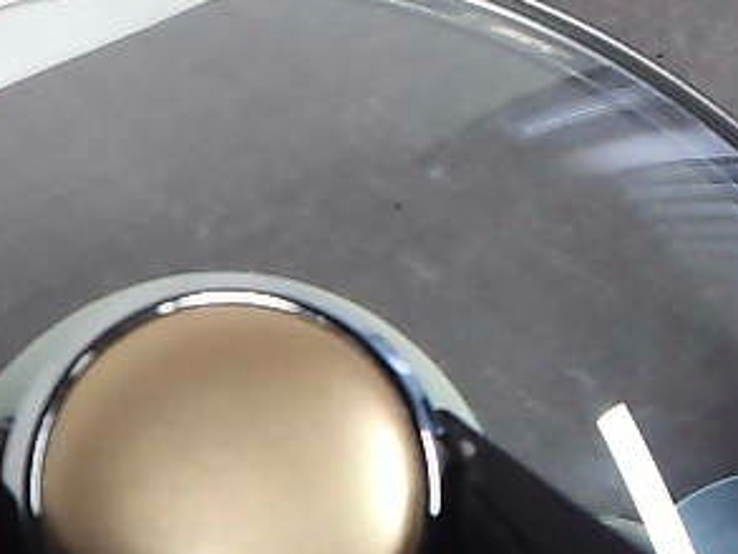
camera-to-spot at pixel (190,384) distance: 0.105 metres
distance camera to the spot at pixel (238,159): 0.754 metres
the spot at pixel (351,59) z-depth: 0.831 metres
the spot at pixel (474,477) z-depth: 0.114 metres
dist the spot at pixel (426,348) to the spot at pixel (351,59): 0.273 metres
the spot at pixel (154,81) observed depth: 0.817 metres
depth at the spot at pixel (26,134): 0.777 metres
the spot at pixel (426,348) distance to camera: 0.648 metres
